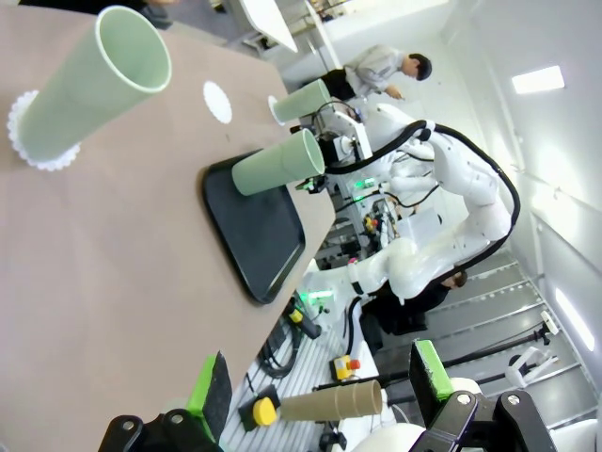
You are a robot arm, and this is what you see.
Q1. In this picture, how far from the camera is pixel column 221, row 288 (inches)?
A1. 19.9in

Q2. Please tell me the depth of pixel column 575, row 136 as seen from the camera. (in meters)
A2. 2.278m

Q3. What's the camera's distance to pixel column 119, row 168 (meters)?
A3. 0.381m

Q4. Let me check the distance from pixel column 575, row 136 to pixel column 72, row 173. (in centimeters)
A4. 344.0cm

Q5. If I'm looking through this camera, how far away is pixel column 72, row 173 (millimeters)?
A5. 310mm

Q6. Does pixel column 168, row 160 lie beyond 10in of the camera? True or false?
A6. true

